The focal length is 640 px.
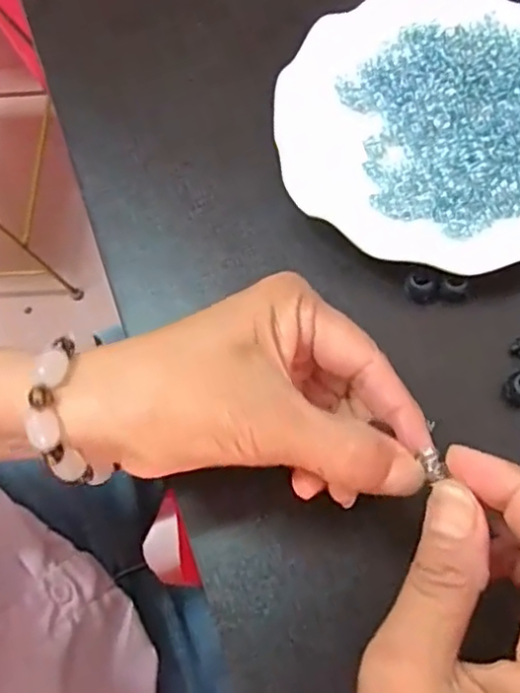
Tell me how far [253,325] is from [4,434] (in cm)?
10.3

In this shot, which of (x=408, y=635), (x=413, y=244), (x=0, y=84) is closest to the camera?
(x=408, y=635)

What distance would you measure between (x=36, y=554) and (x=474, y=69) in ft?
1.24

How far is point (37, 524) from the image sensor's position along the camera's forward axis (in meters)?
0.43

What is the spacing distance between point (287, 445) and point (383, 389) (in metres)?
0.05

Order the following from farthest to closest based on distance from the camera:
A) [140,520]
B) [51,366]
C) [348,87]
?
[140,520] → [348,87] → [51,366]

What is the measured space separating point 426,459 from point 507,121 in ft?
0.67

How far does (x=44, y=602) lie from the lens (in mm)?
366

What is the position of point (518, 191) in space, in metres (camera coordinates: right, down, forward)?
(0.134, -0.081, 0.316)

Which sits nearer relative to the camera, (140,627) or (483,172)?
(483,172)

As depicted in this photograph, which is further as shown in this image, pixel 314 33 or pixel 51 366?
pixel 314 33

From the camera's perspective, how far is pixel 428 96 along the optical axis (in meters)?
0.34

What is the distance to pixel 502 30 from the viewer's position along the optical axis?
13.57 inches

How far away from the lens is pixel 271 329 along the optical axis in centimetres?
22.3

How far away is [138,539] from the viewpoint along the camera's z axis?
512mm

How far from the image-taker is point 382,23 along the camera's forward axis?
35.3 centimetres

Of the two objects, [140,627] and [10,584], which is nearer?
[10,584]

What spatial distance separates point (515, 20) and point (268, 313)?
259mm

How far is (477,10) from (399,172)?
115 mm

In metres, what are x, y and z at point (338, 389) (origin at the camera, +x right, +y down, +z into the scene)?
(0.031, 0.016, 0.249)

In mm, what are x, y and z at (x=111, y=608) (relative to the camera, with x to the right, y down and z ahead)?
(-87, 154, 402)

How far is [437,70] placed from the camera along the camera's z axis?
1.123 ft

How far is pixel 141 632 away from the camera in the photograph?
0.41 meters
